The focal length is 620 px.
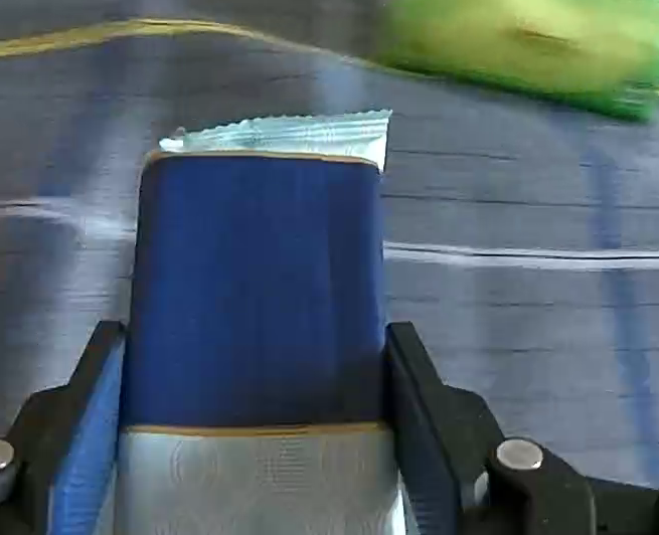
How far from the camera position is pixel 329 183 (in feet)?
0.416

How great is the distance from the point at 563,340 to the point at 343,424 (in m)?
0.120

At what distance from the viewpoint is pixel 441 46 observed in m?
0.249

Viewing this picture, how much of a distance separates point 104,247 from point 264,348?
11.6 cm

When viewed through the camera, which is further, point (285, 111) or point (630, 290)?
point (285, 111)

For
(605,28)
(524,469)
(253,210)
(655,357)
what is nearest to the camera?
(524,469)

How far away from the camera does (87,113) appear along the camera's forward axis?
0.789ft

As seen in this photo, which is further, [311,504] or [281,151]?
[281,151]

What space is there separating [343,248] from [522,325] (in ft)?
0.337

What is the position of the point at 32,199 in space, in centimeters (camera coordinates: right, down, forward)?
(-11.1, -2.3, 21.2)

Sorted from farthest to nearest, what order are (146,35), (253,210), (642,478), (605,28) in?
1. (146,35)
2. (605,28)
3. (642,478)
4. (253,210)

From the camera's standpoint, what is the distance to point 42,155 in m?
0.226

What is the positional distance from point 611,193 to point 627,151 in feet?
0.111

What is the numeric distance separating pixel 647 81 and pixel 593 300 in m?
0.109

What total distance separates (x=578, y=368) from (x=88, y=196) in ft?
0.597

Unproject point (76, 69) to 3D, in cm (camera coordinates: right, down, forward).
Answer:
(-11.5, -8.9, 25.5)

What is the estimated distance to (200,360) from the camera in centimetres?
10.7

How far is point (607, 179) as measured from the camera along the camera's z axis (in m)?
0.234

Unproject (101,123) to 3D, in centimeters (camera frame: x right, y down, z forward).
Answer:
(-9.4, -5.8, 23.7)

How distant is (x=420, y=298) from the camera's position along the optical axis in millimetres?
202

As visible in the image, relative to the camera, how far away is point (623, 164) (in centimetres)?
24.2

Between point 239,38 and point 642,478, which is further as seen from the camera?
point 239,38

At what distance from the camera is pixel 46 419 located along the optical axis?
83mm
